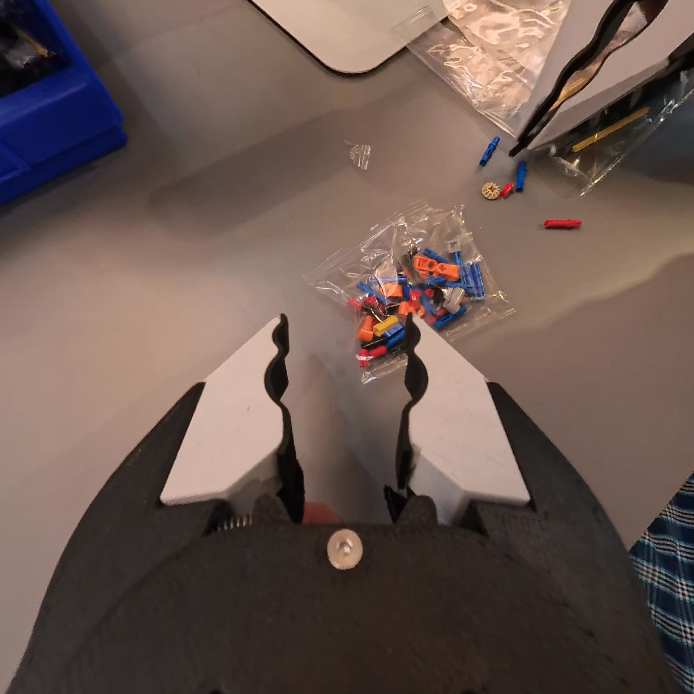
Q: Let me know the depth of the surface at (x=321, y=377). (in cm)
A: Approximately 18.0 centimeters.
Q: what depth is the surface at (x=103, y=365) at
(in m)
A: The depth is 0.178 meters.
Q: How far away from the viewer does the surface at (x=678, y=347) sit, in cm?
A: 18.9 centimeters or so.
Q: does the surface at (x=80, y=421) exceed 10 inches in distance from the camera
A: no
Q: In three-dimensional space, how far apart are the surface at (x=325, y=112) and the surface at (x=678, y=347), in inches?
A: Approximately 11.6 inches.
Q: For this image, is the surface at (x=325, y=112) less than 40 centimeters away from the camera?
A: yes
